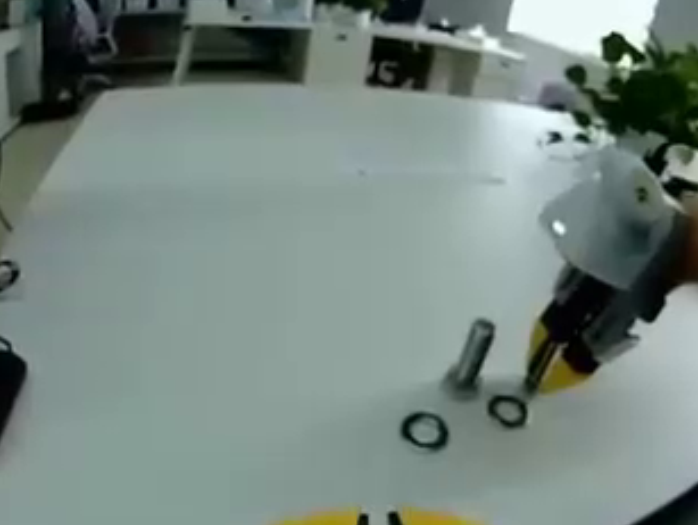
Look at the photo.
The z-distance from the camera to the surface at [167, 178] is 649 millimeters.
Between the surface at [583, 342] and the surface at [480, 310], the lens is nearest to the surface at [583, 342].
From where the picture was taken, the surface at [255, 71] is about 4551 millimeters away.
